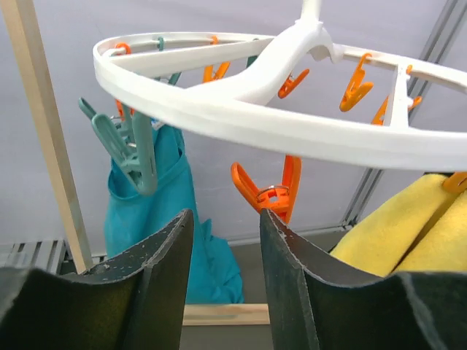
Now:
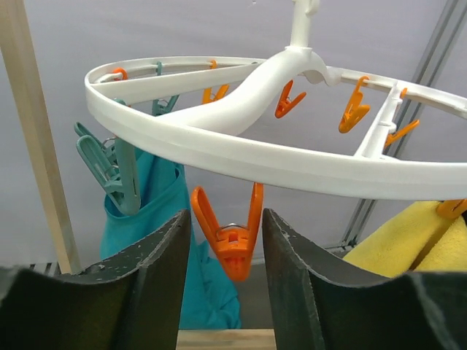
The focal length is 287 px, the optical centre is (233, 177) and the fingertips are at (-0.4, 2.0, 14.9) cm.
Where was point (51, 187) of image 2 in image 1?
[60, 164]
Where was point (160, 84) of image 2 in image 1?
[170, 59]
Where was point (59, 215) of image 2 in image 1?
[67, 192]
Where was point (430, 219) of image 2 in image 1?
[435, 194]
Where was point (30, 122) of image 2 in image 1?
[38, 96]
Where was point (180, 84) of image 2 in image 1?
[190, 59]
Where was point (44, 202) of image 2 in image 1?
[54, 178]
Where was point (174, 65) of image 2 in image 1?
[175, 42]
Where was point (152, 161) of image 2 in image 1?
[156, 141]
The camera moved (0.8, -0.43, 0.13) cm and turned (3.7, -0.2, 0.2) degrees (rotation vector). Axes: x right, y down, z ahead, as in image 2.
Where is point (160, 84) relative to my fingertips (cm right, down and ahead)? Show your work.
Same point in image 1: (170, 59)
Lens distortion: small
Corrected for the turn = (170, 59) rotated by (-3.7, 0.2, -0.2) degrees = (172, 80)
Disparity in x = 172 - 160 = 12 px
Pixels from centre = 172 - 233 = -61 px
Depth = (focal length * move right - pixels from centre * move ahead) / disparity = (287 * 0.8 - (-61) * 0.13) / 12 = (229.6 - (-7.93)) / 12 = 237.53 / 12 = 19.8 cm
Right of the camera = (x - centre x) * depth / focal length = (160 - 233) * 19.8 / 287 = -5.0 cm
Down from the camera = (y - centre y) * depth / focal length = (84 - 177) * 19.8 / 287 = -6.4 cm
From the fingertips = (right, down, depth) - fingertips = (-5.0, -6.4, 19.8) - (-0.4, 2.0, 14.9) = (-4.6, -8.4, 4.9) cm
Would the fingertips close on that exact spot? no
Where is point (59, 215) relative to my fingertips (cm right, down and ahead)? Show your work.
Same point in image 1: (67, 192)
Lens distortion: small
Corrected for the turn = (67, 192) rotated by (-3.7, 0.2, -0.2) degrees = (68, 211)
Disparity in x = 68 - 59 = 9 px, too small to triangulate
Depth ~ 29.2 cm
Right of the camera ~ -17.9 cm
Down from the camera ~ 3.9 cm
From the fingertips = (right, down, depth) - fingertips = (-17.9, 3.9, 29.2) - (-0.4, 2.0, 14.9) = (-17.5, 1.9, 14.3) cm
Would the fingertips close on that exact spot? no
